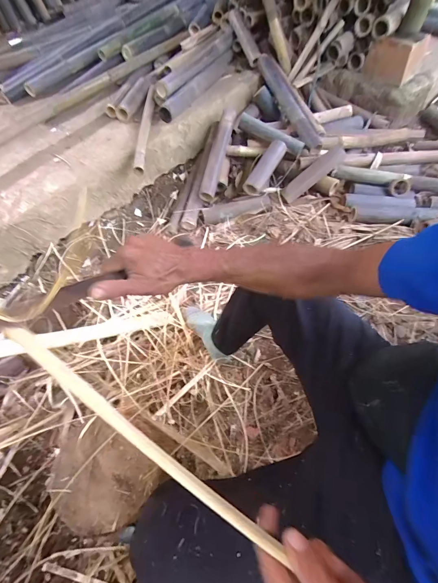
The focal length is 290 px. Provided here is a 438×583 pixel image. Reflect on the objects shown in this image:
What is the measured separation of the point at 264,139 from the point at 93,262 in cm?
99.1

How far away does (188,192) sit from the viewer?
143.0 cm

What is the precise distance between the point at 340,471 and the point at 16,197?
137.7 cm

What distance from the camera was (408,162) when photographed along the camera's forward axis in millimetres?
1507

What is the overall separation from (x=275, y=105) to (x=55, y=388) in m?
1.700

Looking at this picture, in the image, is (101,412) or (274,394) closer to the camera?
(101,412)

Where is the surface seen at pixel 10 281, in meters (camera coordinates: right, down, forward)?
(-0.833, -0.042, 1.163)

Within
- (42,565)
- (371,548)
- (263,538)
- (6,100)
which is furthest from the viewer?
(6,100)

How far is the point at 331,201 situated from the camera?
1.384 m

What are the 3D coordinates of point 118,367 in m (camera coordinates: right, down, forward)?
(-0.336, 0.256, 0.974)

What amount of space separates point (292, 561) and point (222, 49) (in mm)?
2037

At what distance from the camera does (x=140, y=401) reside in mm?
913

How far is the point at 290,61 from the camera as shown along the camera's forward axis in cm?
163.1

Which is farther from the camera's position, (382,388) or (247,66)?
(247,66)

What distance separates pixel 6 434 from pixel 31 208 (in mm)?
797

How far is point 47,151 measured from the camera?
1.295 m

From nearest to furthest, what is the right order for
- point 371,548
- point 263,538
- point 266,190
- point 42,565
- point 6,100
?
point 263,538 → point 371,548 → point 42,565 → point 266,190 → point 6,100

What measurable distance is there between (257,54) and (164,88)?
2.029 feet

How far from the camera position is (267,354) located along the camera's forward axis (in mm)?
1024

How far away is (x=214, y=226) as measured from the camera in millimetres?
1353

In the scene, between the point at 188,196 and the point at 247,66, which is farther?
the point at 247,66

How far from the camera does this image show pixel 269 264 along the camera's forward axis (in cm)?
41.6

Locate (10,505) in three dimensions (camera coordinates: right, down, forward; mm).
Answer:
(-577, 595, 806)
